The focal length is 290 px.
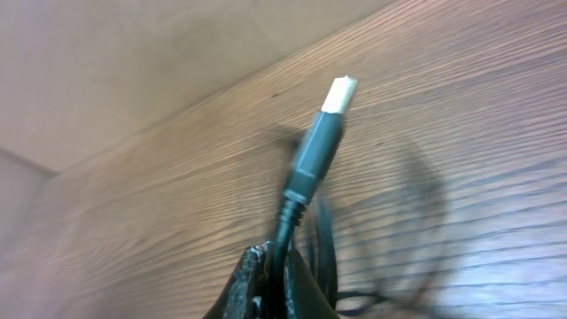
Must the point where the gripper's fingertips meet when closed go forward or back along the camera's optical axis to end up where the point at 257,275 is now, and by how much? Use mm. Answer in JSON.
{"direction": "back", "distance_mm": 23}

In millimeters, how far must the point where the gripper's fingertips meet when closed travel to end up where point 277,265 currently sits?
15

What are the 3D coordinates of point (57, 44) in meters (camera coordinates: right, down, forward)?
(-0.364, -0.184, 0.462)

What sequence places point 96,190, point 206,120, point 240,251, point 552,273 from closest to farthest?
1. point 552,273
2. point 240,251
3. point 206,120
4. point 96,190

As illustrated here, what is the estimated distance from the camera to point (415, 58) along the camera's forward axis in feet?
0.963

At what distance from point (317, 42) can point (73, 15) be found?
36.0cm

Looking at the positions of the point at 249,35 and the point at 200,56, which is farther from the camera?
the point at 200,56

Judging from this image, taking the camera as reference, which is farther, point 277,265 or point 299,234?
point 299,234

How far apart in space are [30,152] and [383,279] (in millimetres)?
935

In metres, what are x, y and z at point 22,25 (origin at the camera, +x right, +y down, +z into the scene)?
(-0.397, -0.204, 0.438)

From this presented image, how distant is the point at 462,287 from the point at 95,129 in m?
0.726

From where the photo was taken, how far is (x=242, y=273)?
73mm

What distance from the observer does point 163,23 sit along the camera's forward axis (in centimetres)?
41.6

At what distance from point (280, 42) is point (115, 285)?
417 mm

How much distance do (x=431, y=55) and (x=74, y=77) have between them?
1.890 feet

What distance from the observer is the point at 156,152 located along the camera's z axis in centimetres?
53.6

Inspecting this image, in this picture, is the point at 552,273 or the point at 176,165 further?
the point at 176,165

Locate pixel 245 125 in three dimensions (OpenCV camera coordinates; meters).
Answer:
(-0.050, -0.046, 0.409)

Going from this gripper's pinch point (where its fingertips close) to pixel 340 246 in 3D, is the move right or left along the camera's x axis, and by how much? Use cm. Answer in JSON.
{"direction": "right", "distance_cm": 4.9}

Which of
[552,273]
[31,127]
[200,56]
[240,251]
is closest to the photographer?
[552,273]

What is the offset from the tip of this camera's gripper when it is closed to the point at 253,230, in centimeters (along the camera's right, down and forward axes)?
(-2.8, 4.1, 20.6)

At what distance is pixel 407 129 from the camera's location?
258 mm

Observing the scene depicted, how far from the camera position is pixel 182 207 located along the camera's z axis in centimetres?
39.6

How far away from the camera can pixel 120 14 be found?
410 mm

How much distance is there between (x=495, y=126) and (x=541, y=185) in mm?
54

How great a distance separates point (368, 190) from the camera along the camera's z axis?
0.249 m

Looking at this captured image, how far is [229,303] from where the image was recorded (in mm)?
61
